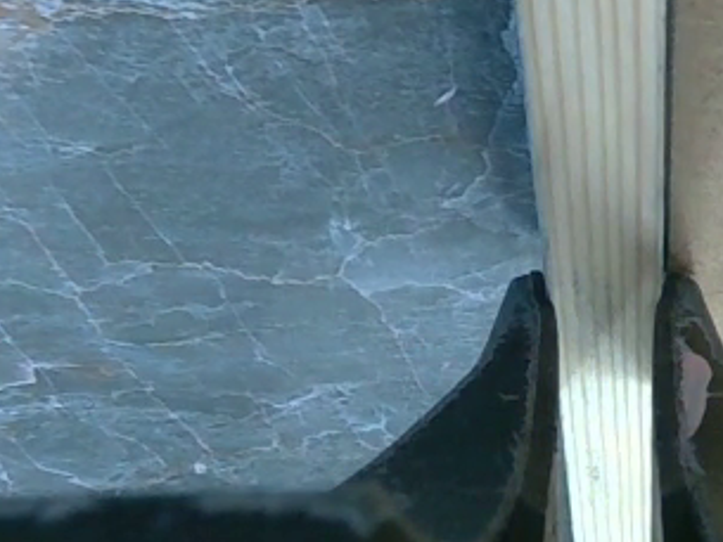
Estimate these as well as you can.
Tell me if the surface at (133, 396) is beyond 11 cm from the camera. yes
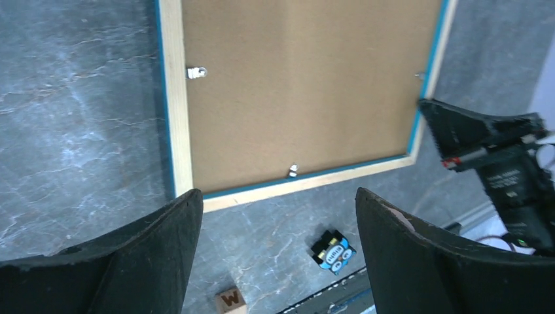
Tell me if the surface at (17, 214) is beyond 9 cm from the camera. yes
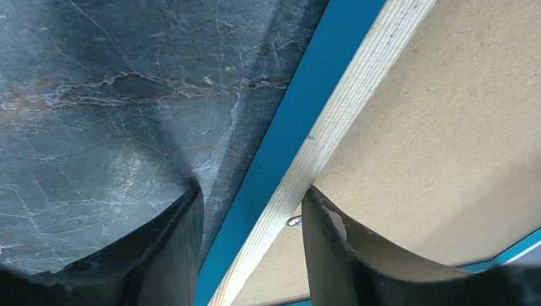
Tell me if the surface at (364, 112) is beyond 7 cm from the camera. yes
